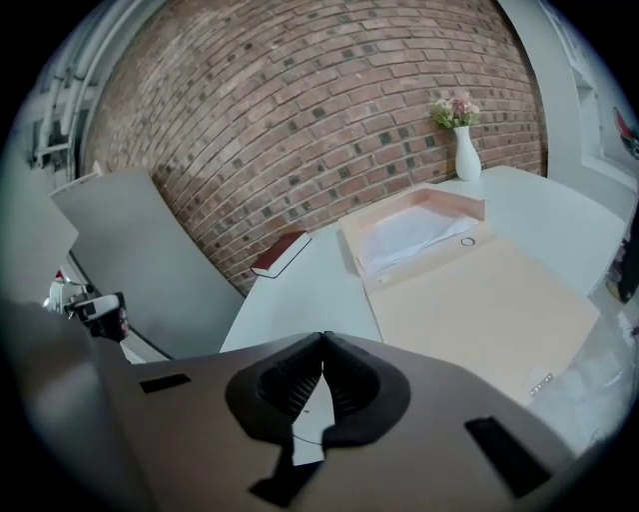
The paper seen at [408, 238] and the point at [233, 186]: which of them is farther from the lens? That's the point at [233, 186].
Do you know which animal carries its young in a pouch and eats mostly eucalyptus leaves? That is the koala.
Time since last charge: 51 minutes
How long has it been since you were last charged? It has been 51 minutes since my last charge.
For the point at [323, 189] and the point at [399, 311], how much farther from the camera is the first? It's 14.6 in farther away.
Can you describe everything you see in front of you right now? I see a white table against a brick wall, with an open beige folder or box holding white paper, a dark red book and a white vase of flowers. My gripper is at the bottom of the view, and there is a grey panel and some white pipes on the left.
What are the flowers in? The flowers are in a white vase on the table.
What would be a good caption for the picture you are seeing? A white table by a brick wall with a book, an open paper-filled case and a vase of flowers.
